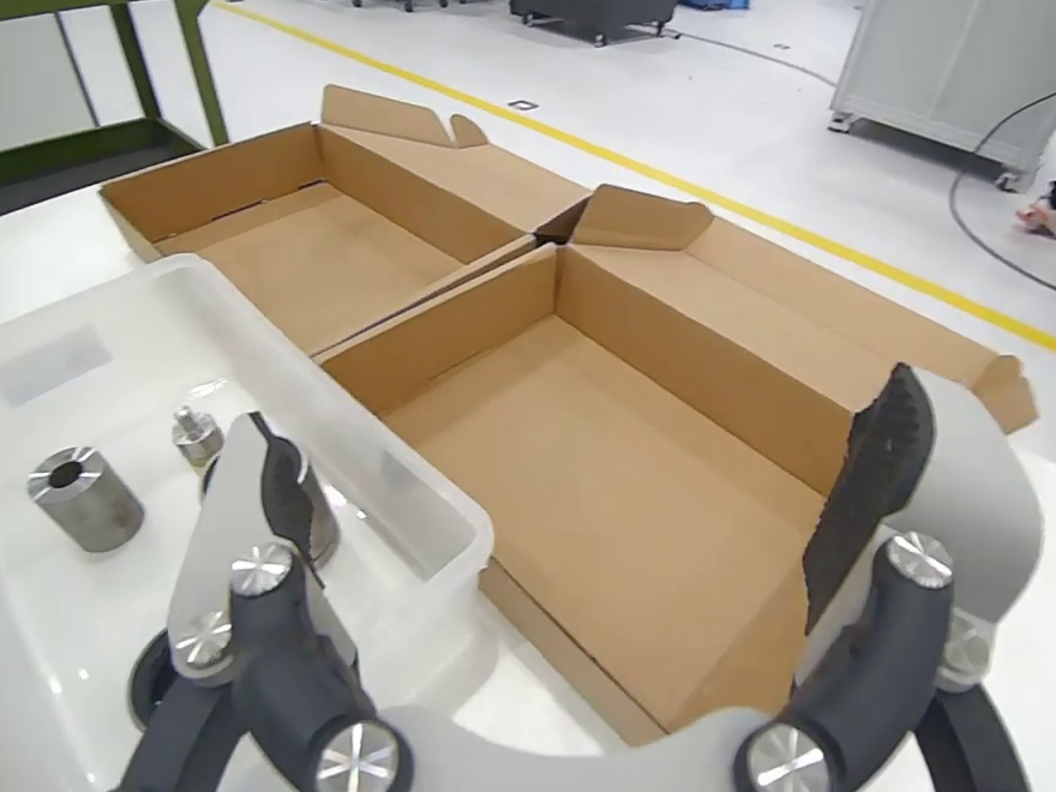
Can you estimate how far the small stud @ x=198, y=433 is from the tray @ x=430, y=492? A rough figure will do.
=> approximately 7 in
distance from camera to the small stud? A rough figure will do.
=> approximately 13 in
